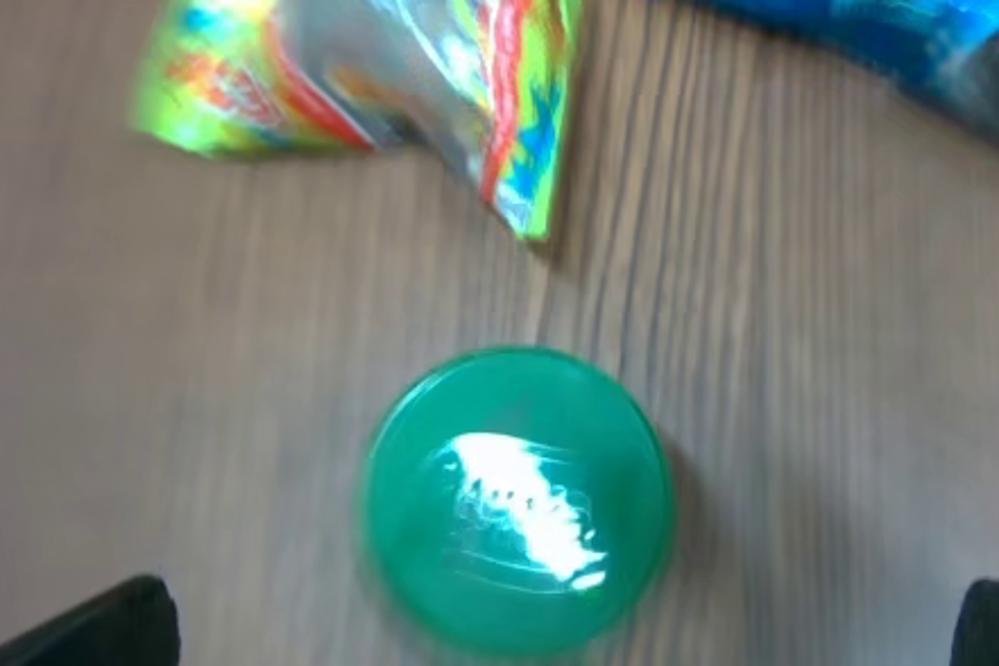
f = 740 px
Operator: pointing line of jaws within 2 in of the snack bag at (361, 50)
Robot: No
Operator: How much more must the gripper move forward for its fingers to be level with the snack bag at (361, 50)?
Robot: 158 mm
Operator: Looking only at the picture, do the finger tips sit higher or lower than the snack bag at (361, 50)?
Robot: Lower
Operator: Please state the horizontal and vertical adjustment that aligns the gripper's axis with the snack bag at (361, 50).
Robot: 55 mm to the left and 59 mm up
